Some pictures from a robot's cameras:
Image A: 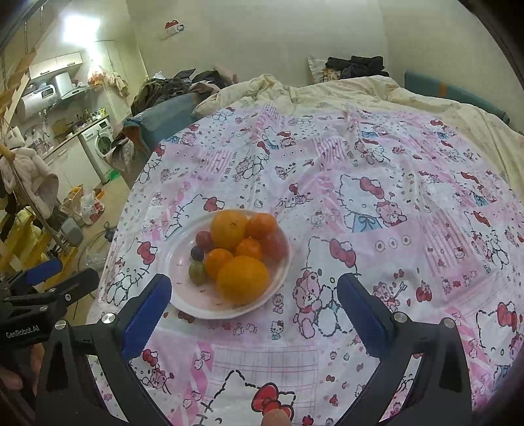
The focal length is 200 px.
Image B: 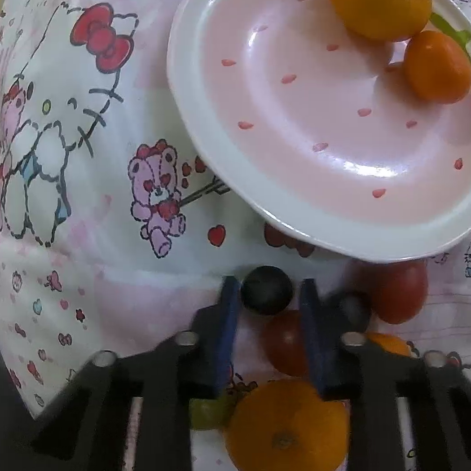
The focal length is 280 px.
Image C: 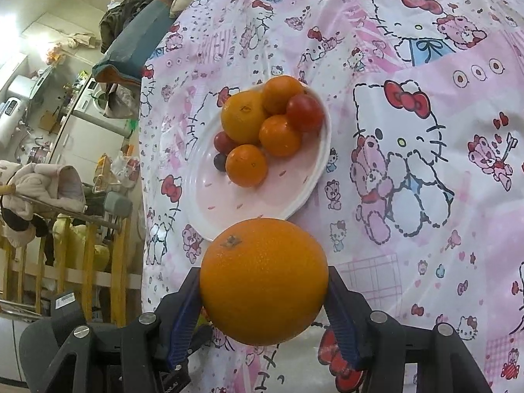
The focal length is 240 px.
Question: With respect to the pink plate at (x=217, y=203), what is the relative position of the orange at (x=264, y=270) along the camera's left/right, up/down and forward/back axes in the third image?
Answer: Right by 5.5 centimeters, down by 3.3 centimeters and back by 18.8 centimeters

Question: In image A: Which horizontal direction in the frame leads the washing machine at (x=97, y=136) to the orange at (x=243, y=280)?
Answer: Right

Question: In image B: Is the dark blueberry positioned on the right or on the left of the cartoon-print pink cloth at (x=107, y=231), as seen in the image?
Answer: Right

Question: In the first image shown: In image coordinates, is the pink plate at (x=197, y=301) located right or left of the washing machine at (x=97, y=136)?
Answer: Right

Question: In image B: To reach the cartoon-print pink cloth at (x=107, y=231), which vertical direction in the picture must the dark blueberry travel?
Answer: Up

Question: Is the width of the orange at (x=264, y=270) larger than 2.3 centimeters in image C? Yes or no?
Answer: Yes

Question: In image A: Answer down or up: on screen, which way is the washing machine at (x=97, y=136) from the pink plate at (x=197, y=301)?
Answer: Up

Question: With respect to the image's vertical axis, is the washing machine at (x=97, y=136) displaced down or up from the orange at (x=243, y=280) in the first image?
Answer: Up

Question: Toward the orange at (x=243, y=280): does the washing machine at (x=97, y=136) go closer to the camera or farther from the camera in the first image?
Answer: Closer

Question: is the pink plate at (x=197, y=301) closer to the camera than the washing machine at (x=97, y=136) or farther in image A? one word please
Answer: Closer

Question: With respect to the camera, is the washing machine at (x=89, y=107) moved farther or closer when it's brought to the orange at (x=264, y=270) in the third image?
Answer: Closer

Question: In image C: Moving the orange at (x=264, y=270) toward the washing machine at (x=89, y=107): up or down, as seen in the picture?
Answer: Up

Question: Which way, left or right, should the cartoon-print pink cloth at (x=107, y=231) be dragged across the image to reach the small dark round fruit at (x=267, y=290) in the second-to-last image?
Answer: Right

